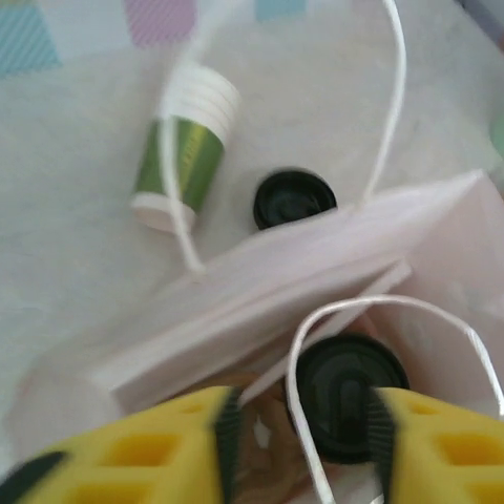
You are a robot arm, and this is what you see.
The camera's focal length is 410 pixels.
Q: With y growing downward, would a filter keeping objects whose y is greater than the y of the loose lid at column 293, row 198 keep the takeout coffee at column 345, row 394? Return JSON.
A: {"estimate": "yes"}
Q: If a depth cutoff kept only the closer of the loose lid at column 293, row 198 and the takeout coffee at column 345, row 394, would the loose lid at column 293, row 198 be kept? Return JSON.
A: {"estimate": "no"}
